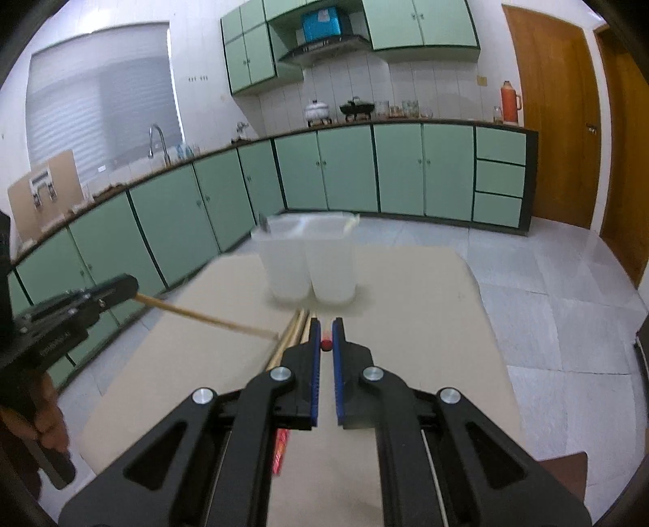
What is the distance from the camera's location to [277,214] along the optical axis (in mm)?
2263

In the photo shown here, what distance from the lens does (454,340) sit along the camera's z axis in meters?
0.283

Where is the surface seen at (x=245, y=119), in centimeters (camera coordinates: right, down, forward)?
(-87.1, -158.8, 227.6)

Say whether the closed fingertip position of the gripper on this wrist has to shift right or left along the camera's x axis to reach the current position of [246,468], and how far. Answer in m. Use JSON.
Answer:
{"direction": "left", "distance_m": 0.019}

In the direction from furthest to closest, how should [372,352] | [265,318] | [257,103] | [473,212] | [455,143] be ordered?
[257,103]
[473,212]
[455,143]
[265,318]
[372,352]

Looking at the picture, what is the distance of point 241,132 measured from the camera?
220.1 cm

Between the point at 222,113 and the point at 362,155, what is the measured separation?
1520mm

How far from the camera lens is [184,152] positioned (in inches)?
69.36

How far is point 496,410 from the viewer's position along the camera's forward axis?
0.185m

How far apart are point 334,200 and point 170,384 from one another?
194.4cm

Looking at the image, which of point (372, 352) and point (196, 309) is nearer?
point (372, 352)

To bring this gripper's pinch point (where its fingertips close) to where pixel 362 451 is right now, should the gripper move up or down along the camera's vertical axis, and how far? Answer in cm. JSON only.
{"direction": "down", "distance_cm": 14.3}

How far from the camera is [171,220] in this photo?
4.397 ft

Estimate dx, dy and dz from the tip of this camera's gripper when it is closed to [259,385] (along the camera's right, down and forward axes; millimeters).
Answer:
(-22, 2, -59)

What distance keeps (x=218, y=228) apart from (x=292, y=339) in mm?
1557

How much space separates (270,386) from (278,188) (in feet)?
7.567

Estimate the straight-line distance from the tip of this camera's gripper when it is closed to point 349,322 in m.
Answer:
0.225

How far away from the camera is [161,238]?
130.3cm

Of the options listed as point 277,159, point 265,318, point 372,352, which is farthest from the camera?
point 277,159

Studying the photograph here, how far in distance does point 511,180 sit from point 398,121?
87.1cm

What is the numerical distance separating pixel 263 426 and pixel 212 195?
1.782 meters

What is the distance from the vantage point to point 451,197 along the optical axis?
155.4cm

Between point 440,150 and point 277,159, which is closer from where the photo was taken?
point 440,150

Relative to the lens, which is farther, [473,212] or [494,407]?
[473,212]

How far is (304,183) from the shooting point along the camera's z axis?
2.105 m

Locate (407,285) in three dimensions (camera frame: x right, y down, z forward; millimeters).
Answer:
(136, 34, 398)

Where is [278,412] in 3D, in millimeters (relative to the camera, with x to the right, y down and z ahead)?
(-14, 44, 65)
